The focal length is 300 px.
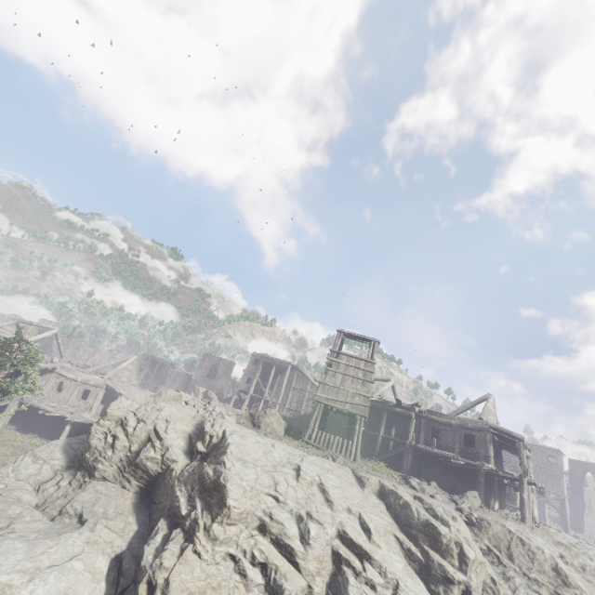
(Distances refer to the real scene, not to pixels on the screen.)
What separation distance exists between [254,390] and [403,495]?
31075mm

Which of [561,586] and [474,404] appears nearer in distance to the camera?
[561,586]

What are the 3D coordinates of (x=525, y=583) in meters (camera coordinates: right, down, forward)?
(8.95, 11.21, 11.66)

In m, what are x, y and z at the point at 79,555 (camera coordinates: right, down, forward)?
(-7.28, 8.62, 9.94)

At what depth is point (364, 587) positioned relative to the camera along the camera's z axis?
995cm

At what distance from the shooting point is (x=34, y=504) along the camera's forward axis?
12375mm

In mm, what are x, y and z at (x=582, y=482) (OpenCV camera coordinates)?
(50674, 32818, 52906)

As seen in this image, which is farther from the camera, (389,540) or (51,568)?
(389,540)

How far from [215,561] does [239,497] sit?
177cm

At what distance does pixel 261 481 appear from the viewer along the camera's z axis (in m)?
11.7

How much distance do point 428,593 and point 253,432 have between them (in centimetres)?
902

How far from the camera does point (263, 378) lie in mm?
43625

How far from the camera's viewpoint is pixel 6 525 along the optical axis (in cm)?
1065

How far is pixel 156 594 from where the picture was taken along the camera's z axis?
8523 mm

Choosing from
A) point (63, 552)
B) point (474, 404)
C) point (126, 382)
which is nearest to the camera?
point (63, 552)

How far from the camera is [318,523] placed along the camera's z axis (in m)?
10.7

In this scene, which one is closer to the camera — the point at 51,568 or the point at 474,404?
the point at 51,568

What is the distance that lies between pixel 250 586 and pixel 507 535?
1119cm

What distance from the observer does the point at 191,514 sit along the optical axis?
10.4 metres

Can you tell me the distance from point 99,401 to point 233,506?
2331 cm

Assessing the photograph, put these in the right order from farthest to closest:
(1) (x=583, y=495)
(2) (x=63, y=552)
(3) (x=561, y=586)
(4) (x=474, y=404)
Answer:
(1) (x=583, y=495) → (4) (x=474, y=404) → (3) (x=561, y=586) → (2) (x=63, y=552)

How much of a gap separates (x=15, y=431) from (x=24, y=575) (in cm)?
2187

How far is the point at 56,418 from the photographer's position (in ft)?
85.5
